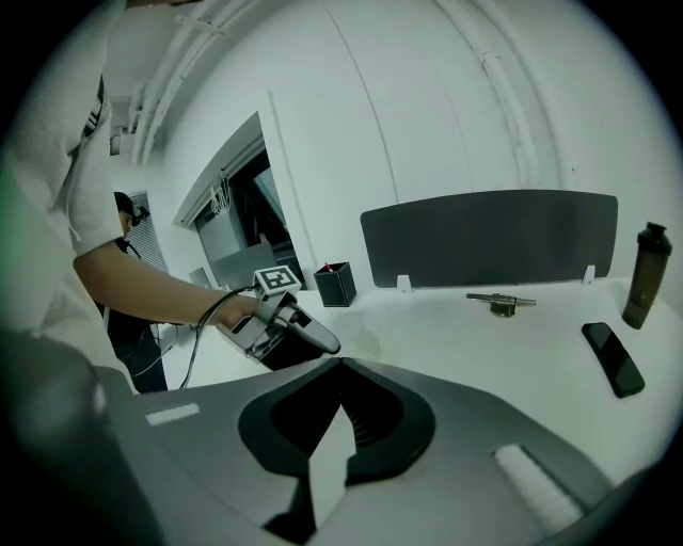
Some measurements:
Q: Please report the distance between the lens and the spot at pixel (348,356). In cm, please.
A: 29.5
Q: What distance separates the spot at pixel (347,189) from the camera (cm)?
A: 62.6
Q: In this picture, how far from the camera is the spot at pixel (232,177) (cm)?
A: 104.0
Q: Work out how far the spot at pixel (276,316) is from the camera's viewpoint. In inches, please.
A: 9.2
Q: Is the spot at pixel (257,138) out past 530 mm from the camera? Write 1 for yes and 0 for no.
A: 1
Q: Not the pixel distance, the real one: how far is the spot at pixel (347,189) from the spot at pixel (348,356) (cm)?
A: 61.6
